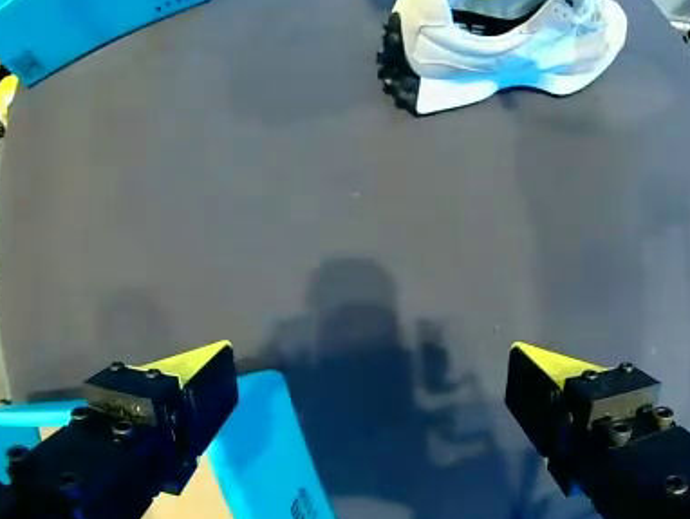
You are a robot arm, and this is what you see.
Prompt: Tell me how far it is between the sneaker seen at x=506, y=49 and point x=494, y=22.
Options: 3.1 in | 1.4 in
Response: 3.1 in

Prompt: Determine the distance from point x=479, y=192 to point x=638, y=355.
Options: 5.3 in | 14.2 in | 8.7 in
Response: 8.7 in

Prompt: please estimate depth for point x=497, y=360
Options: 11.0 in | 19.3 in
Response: 11.0 in

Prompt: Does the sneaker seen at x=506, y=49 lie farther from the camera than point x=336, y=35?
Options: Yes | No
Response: No

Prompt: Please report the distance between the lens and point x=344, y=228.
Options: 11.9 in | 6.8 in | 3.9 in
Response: 11.9 in

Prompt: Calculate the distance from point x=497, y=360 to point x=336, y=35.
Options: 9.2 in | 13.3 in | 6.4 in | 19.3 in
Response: 13.3 in

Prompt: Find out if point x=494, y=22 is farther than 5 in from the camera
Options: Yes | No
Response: Yes

